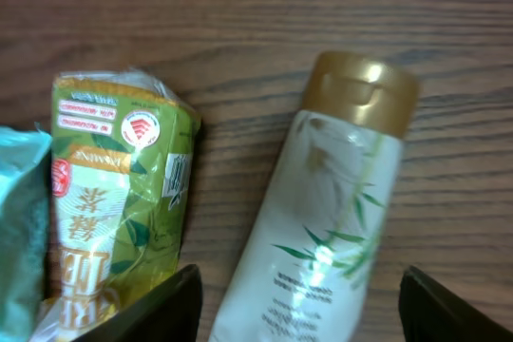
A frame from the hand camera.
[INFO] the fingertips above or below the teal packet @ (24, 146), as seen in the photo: below
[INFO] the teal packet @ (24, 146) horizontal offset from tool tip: 13.5 centimetres left
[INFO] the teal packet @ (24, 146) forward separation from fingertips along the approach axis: 6.8 centimetres
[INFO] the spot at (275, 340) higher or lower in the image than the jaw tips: lower
